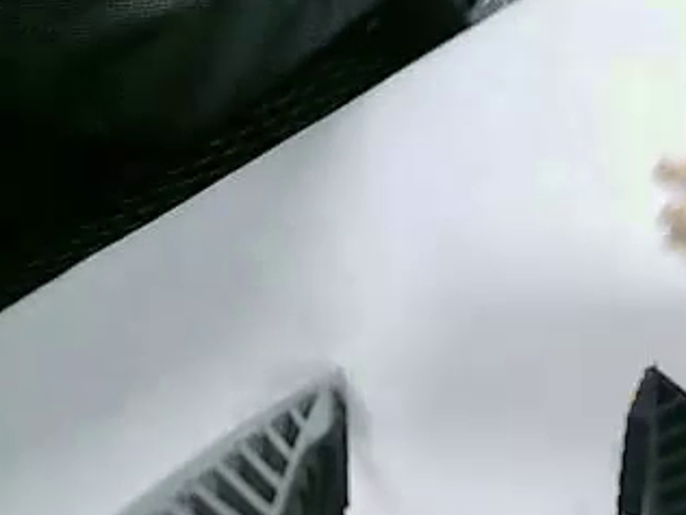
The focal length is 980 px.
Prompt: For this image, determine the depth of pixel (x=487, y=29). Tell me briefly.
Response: About 47.1 cm from the camera.

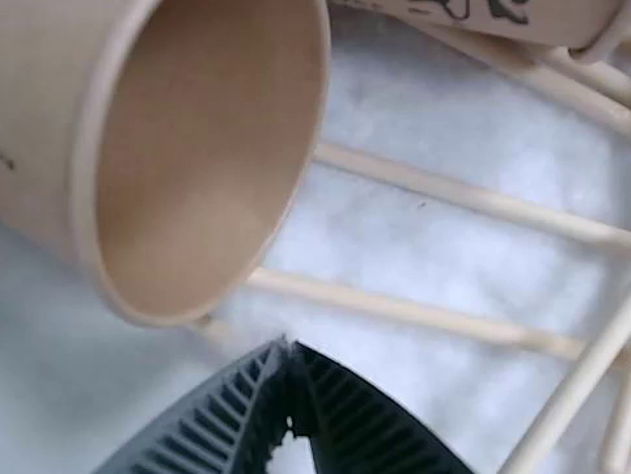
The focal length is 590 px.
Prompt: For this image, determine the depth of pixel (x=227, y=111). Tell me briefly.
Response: About 14.2 cm from the camera.

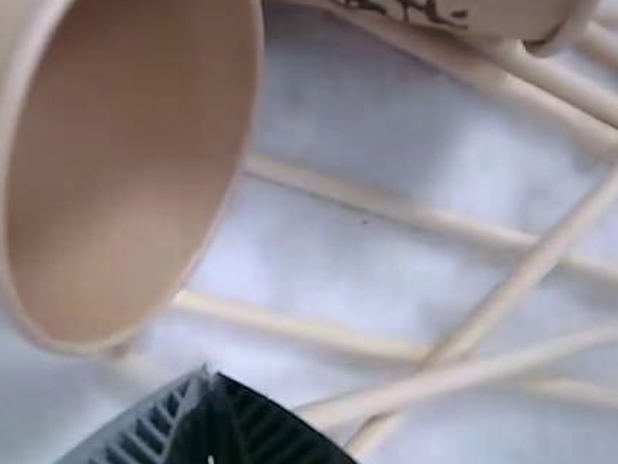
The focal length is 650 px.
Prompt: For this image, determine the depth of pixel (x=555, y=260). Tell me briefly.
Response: About 14.2 cm from the camera.

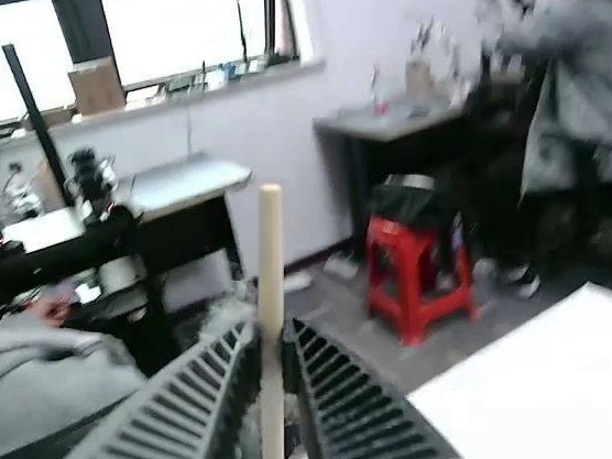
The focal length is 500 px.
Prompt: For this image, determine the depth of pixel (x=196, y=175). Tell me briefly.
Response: About 186.3 cm from the camera.

